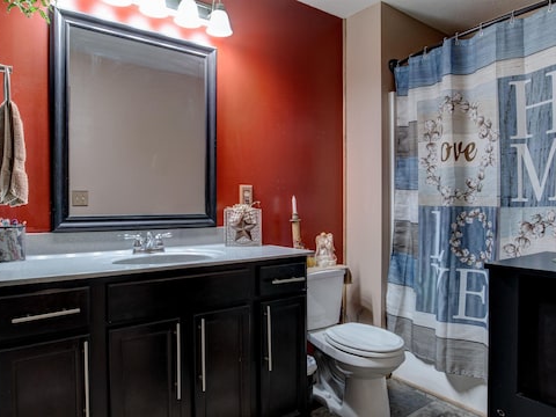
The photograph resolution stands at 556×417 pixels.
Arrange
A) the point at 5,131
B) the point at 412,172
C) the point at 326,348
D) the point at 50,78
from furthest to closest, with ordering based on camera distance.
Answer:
1. the point at 412,172
2. the point at 326,348
3. the point at 50,78
4. the point at 5,131

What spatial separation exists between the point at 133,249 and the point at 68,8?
1130 millimetres

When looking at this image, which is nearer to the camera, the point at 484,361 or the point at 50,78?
the point at 50,78

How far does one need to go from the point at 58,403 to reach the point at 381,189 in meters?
2.02

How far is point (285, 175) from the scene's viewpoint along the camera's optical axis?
2.46 metres

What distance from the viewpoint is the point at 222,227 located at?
2.18 m

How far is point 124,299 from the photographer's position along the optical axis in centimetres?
137

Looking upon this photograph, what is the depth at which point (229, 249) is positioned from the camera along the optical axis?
79.9 inches

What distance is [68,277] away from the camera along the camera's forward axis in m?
1.26

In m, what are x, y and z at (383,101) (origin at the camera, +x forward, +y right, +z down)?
(2.52, 0.68, -0.69)

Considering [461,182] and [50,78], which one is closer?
[50,78]

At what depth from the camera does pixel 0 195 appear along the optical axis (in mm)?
1345

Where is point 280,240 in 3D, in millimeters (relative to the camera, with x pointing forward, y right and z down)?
(2439, 16, 200)

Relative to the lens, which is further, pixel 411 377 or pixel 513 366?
pixel 411 377

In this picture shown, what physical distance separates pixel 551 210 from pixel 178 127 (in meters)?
1.83

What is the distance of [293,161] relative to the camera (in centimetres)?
250

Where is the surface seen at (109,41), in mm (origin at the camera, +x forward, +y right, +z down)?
(1808, -802, -796)

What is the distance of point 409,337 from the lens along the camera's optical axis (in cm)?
241

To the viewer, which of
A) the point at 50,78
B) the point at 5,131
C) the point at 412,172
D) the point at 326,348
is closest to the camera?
the point at 5,131

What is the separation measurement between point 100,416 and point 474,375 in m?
1.84

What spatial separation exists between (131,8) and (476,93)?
1845 millimetres

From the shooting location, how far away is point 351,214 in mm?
2707

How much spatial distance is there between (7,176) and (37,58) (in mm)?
618
